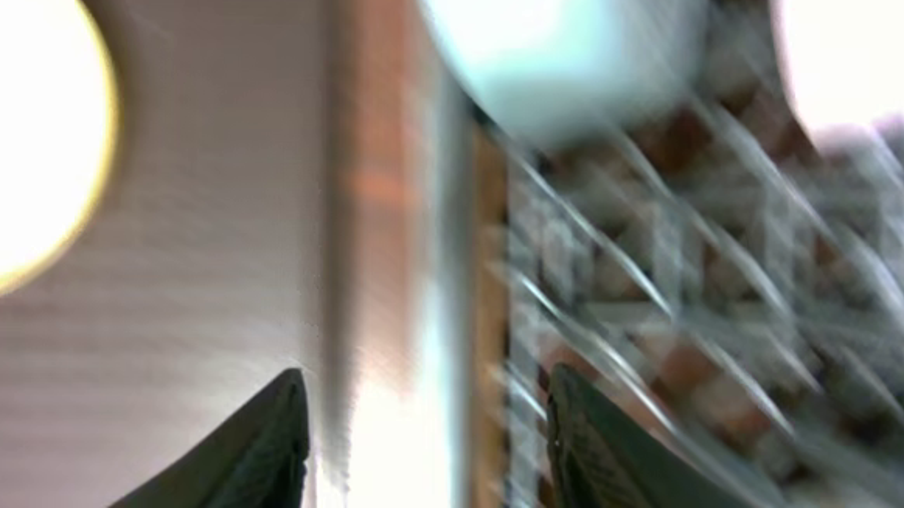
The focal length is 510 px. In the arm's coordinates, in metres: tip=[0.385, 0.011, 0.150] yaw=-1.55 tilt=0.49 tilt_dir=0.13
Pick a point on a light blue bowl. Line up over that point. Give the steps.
Light blue bowl: pixel (563, 27)
Spot straight below the gripper: (436, 315)
Offset right in the picture: about 0.038 m
Offset up in the picture: about 0.094 m
Picture right, in the arm's axes = (cos(yaw), sin(yaw)) = (cos(-1.55), sin(-1.55)) = (0.021, -1.000)
Picture up, in the arm's axes = (-sin(yaw), cos(yaw)) = (1.000, 0.021)
Move = offset right * picture right + offset up * picture up = 0.038 * (0.021, -1.000) + 0.094 * (1.000, 0.021) = (0.095, -0.036) m
Goal = tip + move = (0.385, 0.011) + (0.095, -0.036) = (0.480, -0.025) m
Length of the move = sqrt(0.095^2 + (-0.036)^2) = 0.102 m
Already lined up (within 0.02 m)? 0.102 >= 0.02, so no
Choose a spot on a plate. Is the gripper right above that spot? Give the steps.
Plate: pixel (3, 120)
Spot straight below the gripper: (436, 315)
Offset right in the picture: about -0.223 m
Offset up in the picture: about 0.098 m
Picture right, in the arm's axes = (cos(yaw), sin(yaw)) = (cos(-1.55), sin(-1.55)) = (0.021, -1.000)
Picture up, in the arm's axes = (-sin(yaw), cos(yaw)) = (1.000, 0.021)
Move = offset right * picture right + offset up * picture up = -0.223 * (0.021, -1.000) + 0.098 * (1.000, 0.021) = (0.093, 0.225) m
Goal = tip + move = (0.385, 0.011) + (0.093, 0.225) = (0.478, 0.236) m
Length of the move = sqrt(0.093^2 + 0.225^2) = 0.243 m
Lined up (within 0.02 m)? 0.243 >= 0.02, so no
